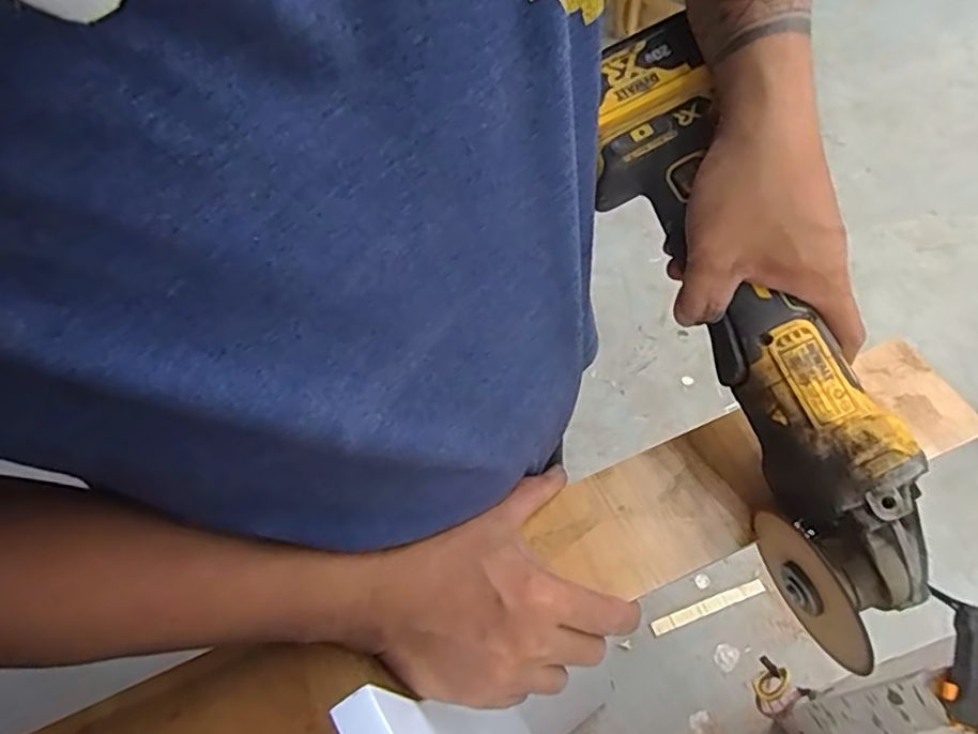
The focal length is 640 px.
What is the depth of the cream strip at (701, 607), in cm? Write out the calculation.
Edge pixels: (651, 631), (762, 584)
Physical size: about 23.1 cm
Size in pixels = sqrt((762 - 651)^2 + (631 - 584)^2) = 121 px
Depth = focal length * physical size / size in pixels = 640 * 23.1 / 121 = 122.2 cm
